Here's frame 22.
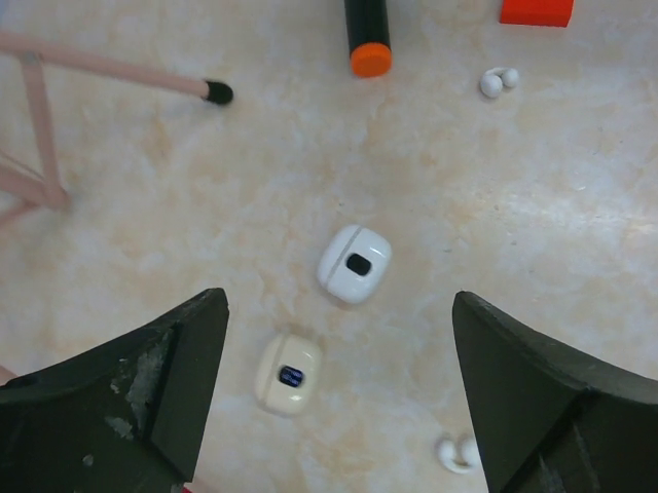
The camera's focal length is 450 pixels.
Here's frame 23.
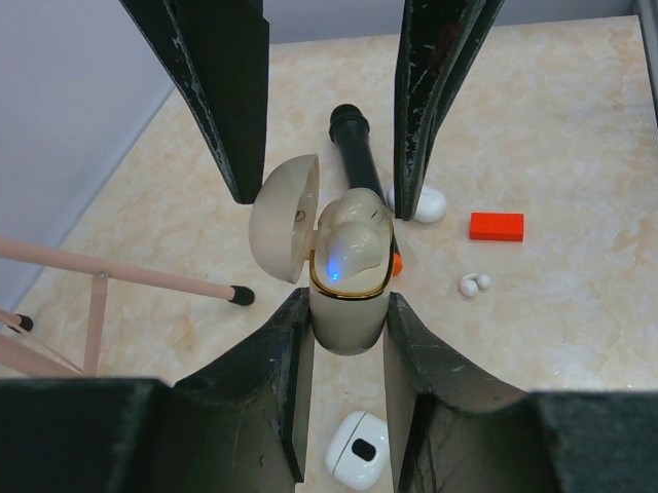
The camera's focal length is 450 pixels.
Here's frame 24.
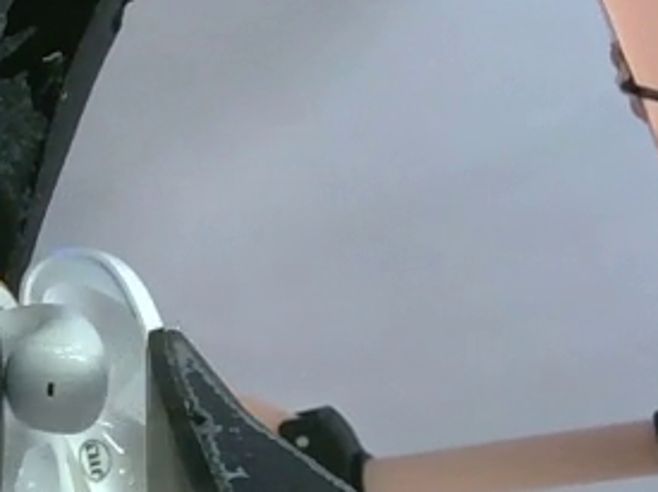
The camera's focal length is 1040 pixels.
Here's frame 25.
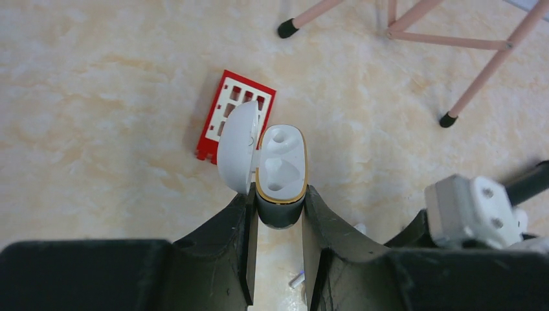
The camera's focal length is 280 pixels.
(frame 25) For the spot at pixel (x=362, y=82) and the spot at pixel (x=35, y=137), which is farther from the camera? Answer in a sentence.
Of the spot at pixel (x=362, y=82) and the spot at pixel (x=35, y=137), the camera is farther from the spot at pixel (x=362, y=82).
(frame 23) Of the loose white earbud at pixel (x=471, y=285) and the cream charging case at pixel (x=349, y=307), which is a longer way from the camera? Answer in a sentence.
Seen from the camera, of the loose white earbud at pixel (x=471, y=285) and the cream charging case at pixel (x=349, y=307) the further one is the loose white earbud.
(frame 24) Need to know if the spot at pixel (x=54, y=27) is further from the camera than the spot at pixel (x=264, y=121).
no
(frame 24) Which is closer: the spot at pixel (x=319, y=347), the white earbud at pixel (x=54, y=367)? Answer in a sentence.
When the spot at pixel (x=319, y=347) and the white earbud at pixel (x=54, y=367) are compared by distance to the camera, the closer is the white earbud at pixel (x=54, y=367).
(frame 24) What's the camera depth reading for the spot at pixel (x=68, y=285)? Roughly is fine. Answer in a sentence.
Measured from the camera, the spot at pixel (x=68, y=285) is 159 mm away.
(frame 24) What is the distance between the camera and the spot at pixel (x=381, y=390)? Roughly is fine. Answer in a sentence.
The distance between the lens and the spot at pixel (x=381, y=390) is 690 mm.
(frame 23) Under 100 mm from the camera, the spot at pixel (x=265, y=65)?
no
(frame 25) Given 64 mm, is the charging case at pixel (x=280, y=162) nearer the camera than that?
no
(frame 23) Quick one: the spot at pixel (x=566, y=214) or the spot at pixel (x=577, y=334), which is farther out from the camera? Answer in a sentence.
Seen from the camera, of the spot at pixel (x=577, y=334) and the spot at pixel (x=566, y=214) the further one is the spot at pixel (x=566, y=214).
